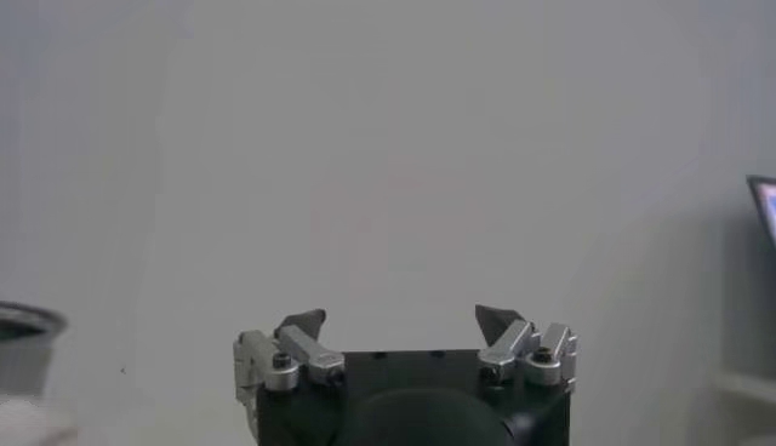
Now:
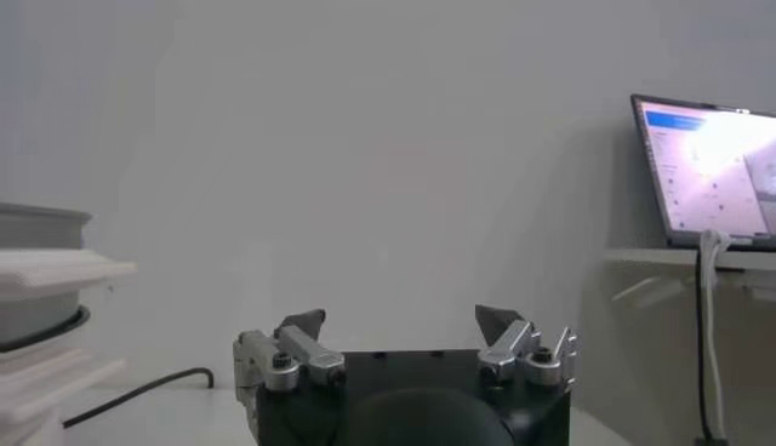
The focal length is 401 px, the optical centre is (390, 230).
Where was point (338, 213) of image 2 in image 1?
[382, 302]
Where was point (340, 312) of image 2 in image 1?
hidden
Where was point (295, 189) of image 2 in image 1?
[335, 271]
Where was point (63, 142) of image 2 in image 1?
[103, 208]
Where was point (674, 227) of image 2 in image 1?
out of view
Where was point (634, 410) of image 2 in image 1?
out of view
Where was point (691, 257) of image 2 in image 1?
out of view
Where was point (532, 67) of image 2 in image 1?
[619, 141]
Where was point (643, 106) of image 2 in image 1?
[765, 190]
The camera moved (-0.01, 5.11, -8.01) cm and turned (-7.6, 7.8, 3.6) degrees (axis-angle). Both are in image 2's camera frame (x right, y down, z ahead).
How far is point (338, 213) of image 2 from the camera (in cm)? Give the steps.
In image 1: (382, 302)
Lens distortion: small
Without the rotation = (382, 302) rotated by (7.6, -7.8, -3.6) degrees = (330, 251)
Parallax in y = 251 - 213 = 38 px
Pixels from centre = 251 - 230 = 21 px
Depth = (focal length × move down - pixels from centre × move ahead) / parallax = (401 × 5.11 - 21 × (-8.01)) / 38 = (2049.11 - (-168.21)) / 38 = 2217.32 / 38 = 58.4 cm
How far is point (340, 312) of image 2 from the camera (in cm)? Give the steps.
In image 1: hidden, so can't triangulate
Depth ≈ 58.2 cm
